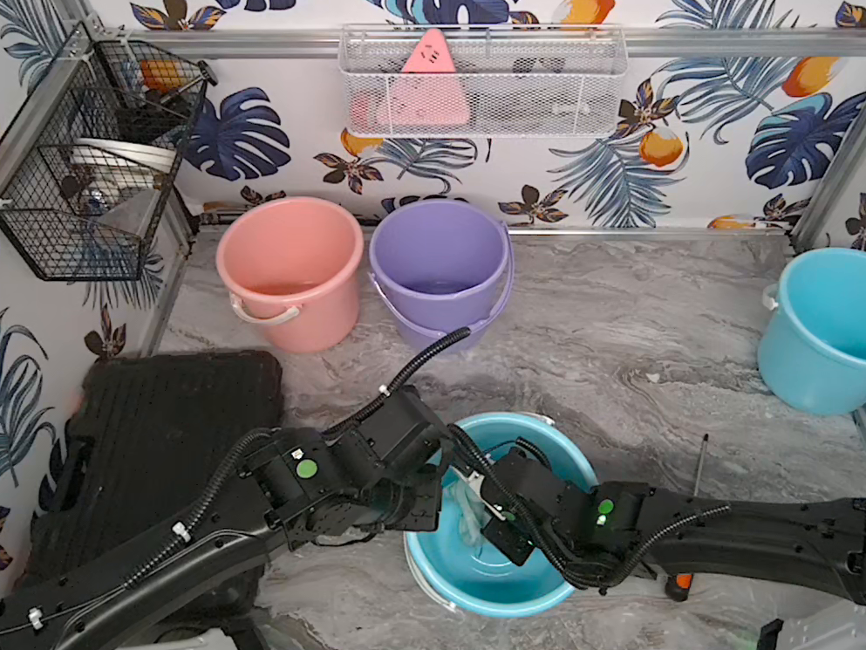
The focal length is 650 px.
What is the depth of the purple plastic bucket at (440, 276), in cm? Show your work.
Real span: about 21.2 cm
Edge pixels: (367, 276), (513, 276)
Span in pixels = 513 - 367 = 146 px
Depth = focal length * real span / span in pixels = 650 * 21.2 / 146 = 94.4 cm
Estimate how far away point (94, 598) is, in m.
0.420
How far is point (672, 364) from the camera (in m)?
1.060
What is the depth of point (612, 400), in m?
1.017
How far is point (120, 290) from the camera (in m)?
1.074
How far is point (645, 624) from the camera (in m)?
0.814
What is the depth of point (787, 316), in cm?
89.3
